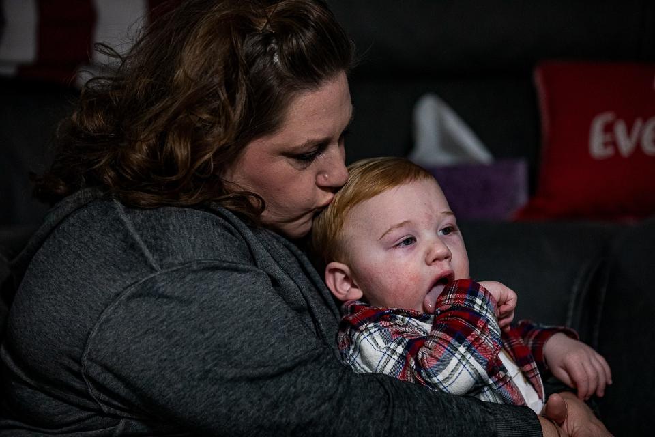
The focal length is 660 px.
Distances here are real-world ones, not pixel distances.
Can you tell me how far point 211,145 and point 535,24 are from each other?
1.85m

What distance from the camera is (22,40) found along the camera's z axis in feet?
7.44

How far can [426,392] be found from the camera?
0.97m

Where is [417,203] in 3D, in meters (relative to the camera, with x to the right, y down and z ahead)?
(0.16, -0.03, 1.20)

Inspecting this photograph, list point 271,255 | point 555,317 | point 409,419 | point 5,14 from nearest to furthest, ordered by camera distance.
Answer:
point 409,419
point 271,255
point 555,317
point 5,14

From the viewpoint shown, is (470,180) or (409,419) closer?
(409,419)

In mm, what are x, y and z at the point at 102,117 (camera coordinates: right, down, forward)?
(-388, -173, 1142)

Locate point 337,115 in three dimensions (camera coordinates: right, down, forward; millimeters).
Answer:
(16, -170, 1102)

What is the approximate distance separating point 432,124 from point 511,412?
1.60m

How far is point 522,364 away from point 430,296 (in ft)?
0.69

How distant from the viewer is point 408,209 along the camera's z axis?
1.19 m

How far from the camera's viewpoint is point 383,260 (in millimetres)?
1187

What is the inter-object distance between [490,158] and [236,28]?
63.7 inches

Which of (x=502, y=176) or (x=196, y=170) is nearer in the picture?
(x=196, y=170)

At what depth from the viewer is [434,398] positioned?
962 mm

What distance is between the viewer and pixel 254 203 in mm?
1124

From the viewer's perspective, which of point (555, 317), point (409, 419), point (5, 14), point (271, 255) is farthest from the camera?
point (5, 14)

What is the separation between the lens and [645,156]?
229 cm

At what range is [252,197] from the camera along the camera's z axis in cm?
112

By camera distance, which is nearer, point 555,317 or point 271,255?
point 271,255

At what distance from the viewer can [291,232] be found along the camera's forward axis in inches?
48.5

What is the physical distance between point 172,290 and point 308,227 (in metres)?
0.41

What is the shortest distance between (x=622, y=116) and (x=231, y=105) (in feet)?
5.79
